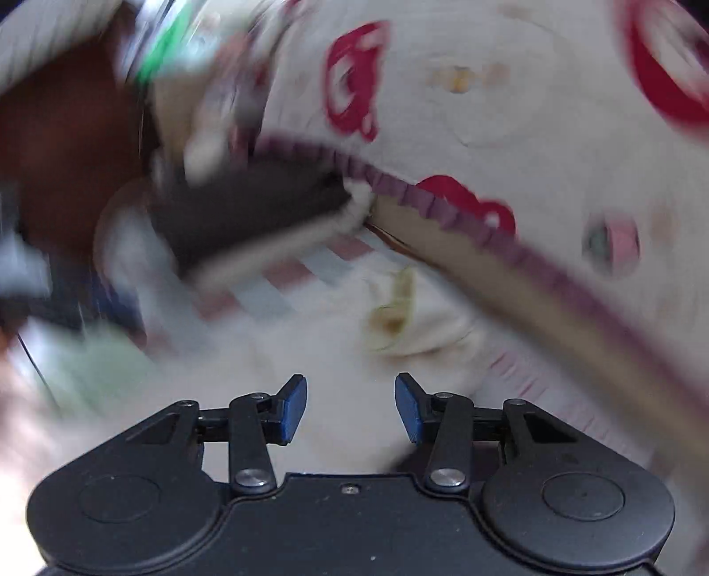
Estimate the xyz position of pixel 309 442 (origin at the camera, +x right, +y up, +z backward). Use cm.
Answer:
(-3.9, -13.5, -30.9)

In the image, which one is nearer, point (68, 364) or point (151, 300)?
point (68, 364)

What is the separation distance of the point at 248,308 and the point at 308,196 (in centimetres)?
22.2

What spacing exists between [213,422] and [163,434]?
0.053ft

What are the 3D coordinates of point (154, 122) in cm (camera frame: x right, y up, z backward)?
(-57.4, 54.5, -74.0)

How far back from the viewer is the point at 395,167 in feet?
1.70

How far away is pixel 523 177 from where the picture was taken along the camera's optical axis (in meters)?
0.34

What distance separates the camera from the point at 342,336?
1.396 ft

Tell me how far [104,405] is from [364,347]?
1.166 feet

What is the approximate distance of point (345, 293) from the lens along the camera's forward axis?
502 mm

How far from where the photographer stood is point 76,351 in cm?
39.0

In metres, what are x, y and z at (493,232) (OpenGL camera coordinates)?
(0.200, 0.103, -0.418)

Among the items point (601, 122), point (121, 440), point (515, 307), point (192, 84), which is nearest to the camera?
point (121, 440)

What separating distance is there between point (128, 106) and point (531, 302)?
3.614 ft

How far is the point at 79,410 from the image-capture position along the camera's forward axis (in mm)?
317

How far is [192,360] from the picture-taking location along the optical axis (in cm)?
41.7

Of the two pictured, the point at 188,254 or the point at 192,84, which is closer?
the point at 188,254

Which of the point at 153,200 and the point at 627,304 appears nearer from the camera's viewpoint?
the point at 627,304

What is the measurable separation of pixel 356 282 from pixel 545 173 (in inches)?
12.72

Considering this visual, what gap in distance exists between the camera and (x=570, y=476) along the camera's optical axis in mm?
49

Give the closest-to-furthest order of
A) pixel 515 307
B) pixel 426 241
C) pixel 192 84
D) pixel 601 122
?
pixel 601 122 < pixel 515 307 < pixel 426 241 < pixel 192 84

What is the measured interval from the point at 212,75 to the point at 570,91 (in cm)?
87.7

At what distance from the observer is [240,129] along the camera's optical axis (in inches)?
28.58
